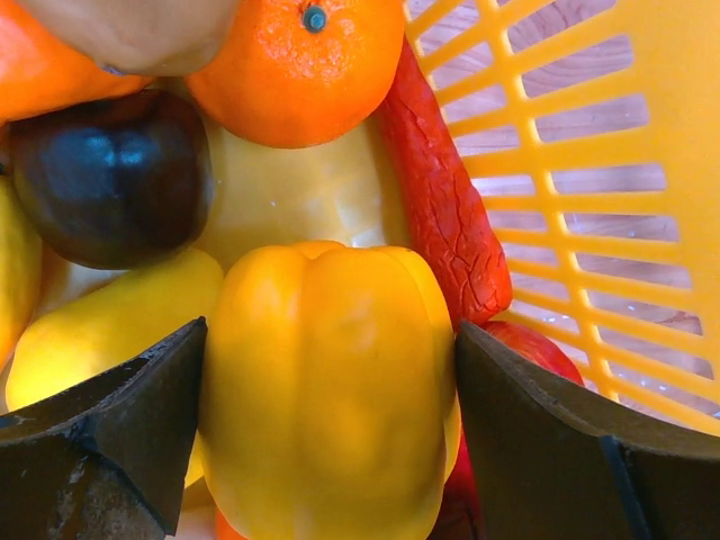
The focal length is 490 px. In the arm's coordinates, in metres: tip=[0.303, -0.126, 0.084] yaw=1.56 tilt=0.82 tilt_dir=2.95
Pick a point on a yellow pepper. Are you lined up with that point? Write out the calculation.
Yellow pepper: pixel (324, 383)
Spot straight below the gripper: (332, 331)
Offset right in the picture ≈ -0.009 m
Offset up in the picture ≈ -0.004 m
Picture right, in the arm's axes = (cos(yaw), sin(yaw)) = (cos(1.56), sin(1.56)) = (0.011, 1.000)
Picture up, in the arm's axes = (-sin(yaw), cos(yaw)) = (-1.000, 0.011)
Move = offset right × picture right + offset up × picture up = -0.009 × (0.011, 1.000) + (-0.004) × (-1.000, 0.011) = (0.004, -0.009) m
Goal = tip + move = (0.303, -0.126) + (0.004, -0.009) = (0.307, -0.135) m
Length of the move = √(0.004² + (-0.009)²) = 0.010 m
Lined up (within 0.02 m)? 0.010 < 0.02, so yes
